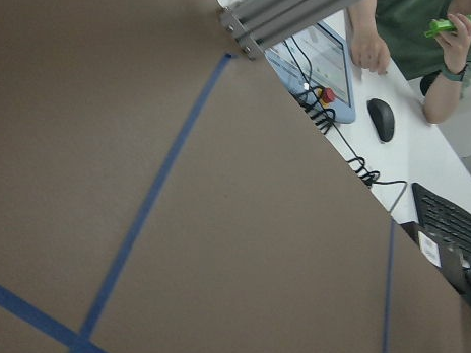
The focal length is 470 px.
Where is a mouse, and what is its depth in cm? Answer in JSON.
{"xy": [380, 112], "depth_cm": 110.5}
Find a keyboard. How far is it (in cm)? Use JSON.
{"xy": [446, 220], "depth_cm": 121.3}
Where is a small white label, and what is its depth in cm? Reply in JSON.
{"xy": [432, 249], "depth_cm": 96.1}
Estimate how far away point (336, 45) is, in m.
1.014
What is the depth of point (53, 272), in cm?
32.6
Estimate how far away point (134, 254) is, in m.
0.381
